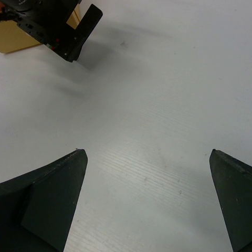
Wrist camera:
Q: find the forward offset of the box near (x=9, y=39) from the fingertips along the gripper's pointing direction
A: Around 0.325 m.
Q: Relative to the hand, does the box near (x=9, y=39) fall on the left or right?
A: Left.
